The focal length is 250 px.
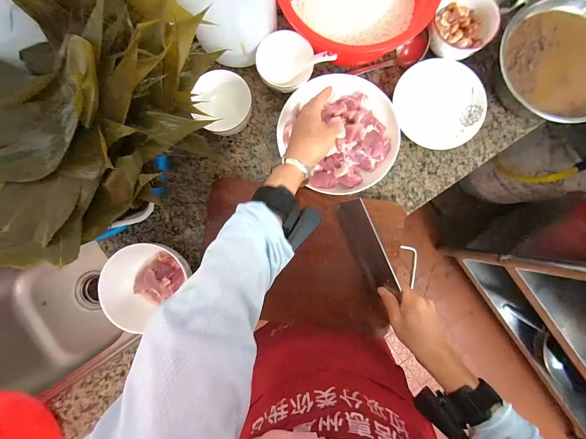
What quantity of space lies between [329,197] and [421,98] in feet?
1.015

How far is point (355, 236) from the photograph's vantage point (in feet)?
1.539

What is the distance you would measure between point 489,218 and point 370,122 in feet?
3.289

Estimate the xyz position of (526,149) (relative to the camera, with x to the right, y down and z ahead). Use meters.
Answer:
(0.794, -0.237, 0.836)

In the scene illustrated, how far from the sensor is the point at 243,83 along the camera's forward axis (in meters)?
0.448

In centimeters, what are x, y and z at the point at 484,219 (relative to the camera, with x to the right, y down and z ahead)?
(87.8, 0.1, 112.6)

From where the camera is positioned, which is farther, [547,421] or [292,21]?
[547,421]

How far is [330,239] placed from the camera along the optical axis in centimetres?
47.7

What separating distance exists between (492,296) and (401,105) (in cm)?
98.6

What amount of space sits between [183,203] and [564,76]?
76.4cm

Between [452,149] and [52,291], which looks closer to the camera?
[452,149]

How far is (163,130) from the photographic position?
0.340 metres

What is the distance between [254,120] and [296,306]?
14.92 inches

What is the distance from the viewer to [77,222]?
0.347 meters

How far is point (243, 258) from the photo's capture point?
241 millimetres

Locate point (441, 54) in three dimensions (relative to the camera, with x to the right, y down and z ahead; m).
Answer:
(0.291, -0.323, 0.482)

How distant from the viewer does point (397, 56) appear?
50.0 centimetres

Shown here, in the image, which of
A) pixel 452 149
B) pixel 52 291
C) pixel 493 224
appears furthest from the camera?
pixel 493 224

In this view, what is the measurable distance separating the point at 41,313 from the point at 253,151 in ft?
2.441

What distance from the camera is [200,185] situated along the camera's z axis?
1.623ft

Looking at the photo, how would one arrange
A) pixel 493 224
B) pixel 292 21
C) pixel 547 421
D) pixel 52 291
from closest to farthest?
pixel 292 21
pixel 52 291
pixel 493 224
pixel 547 421

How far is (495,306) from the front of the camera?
105.5 cm

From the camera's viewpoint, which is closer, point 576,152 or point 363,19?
point 363,19
